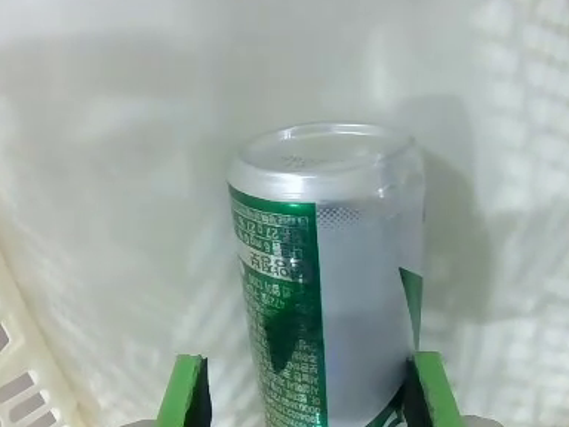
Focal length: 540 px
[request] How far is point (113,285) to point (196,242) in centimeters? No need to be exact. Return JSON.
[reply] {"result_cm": 4}
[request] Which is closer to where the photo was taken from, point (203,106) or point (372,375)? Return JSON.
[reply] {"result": "point (372,375)"}
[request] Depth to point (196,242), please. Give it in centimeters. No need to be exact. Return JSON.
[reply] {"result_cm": 19}
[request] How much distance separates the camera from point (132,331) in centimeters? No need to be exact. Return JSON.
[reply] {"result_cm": 21}
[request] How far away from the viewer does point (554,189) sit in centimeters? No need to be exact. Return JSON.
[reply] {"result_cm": 16}
